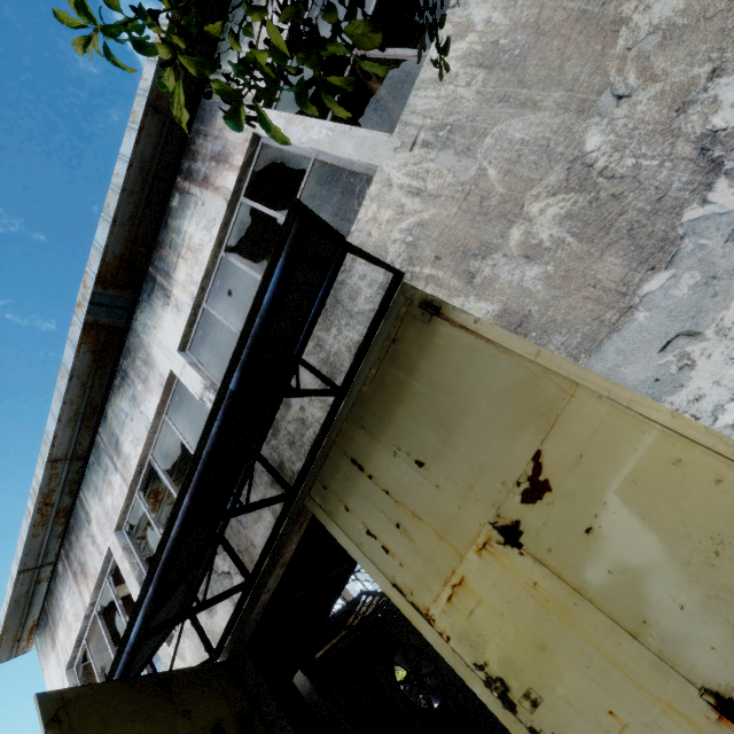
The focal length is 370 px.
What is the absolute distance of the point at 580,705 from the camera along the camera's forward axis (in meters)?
2.74

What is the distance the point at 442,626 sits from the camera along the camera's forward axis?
338 centimetres

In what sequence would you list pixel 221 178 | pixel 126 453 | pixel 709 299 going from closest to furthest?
pixel 709 299 → pixel 221 178 → pixel 126 453

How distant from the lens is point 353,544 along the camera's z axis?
13.1 ft

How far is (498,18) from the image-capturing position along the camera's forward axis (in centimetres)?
346

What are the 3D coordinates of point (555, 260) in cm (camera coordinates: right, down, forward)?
(157, -88, 305)

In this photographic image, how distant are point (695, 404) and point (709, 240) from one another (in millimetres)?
1128

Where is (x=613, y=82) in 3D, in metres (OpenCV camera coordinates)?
(1.94, -2.25, 2.90)

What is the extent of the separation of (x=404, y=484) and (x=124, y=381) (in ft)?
21.6

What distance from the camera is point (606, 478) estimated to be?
2.74 meters

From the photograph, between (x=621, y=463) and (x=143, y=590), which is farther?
(x=143, y=590)

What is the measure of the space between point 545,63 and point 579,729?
17.6ft

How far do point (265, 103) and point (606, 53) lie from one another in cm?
449

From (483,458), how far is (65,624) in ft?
35.3

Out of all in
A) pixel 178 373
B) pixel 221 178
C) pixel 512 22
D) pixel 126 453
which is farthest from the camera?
pixel 126 453

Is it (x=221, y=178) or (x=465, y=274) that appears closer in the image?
(x=465, y=274)

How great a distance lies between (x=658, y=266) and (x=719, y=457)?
1.36 meters

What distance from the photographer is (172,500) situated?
10805 millimetres

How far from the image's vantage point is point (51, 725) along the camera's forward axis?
2.76m

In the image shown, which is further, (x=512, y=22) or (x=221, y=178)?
(x=221, y=178)

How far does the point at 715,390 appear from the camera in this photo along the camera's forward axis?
2.45 meters

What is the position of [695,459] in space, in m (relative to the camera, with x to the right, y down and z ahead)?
(2.21, 0.62, 2.46)

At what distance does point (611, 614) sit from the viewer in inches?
105
